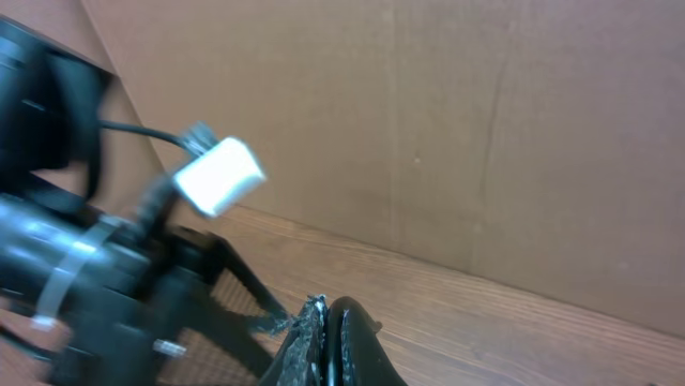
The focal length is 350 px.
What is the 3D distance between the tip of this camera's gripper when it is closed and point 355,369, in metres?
0.035

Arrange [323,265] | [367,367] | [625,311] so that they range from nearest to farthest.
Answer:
1. [367,367]
2. [625,311]
3. [323,265]

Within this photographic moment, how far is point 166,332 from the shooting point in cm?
13.9

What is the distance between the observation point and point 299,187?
0.717m

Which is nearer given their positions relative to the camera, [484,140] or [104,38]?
[484,140]

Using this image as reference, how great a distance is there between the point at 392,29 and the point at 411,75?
0.206 feet

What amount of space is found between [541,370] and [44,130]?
599 mm

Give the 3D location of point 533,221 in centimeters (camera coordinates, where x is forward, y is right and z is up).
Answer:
(49.7, 27.9, -4.3)

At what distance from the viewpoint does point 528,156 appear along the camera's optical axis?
446 mm

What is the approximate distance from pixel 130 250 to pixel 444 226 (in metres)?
0.505

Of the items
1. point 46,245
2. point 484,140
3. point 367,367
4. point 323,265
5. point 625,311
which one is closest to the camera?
point 367,367

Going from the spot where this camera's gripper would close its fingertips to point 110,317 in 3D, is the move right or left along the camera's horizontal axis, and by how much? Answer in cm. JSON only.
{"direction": "left", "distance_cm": 9.6}

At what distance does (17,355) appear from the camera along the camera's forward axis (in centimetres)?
63.3

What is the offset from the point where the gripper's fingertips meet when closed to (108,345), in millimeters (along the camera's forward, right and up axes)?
(47, -95, -29)

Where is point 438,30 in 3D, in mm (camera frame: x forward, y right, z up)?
(411, 118, 191)

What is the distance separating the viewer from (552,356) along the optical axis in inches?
19.43

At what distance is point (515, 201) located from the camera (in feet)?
1.615

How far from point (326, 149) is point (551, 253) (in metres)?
0.391

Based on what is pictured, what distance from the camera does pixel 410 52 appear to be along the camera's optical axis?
17.40 inches

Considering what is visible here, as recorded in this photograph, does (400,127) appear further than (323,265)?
No

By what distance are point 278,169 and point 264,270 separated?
206mm

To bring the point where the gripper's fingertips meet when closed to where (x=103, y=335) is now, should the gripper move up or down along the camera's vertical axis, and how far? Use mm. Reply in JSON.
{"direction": "down", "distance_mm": 25}

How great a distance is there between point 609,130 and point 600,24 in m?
0.116

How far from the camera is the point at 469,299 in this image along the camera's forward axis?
0.584 metres

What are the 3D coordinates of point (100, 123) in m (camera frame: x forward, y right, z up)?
(0.179, -0.124, 0.035)

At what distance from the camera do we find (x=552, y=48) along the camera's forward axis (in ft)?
1.197

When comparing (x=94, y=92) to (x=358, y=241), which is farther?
(x=358, y=241)
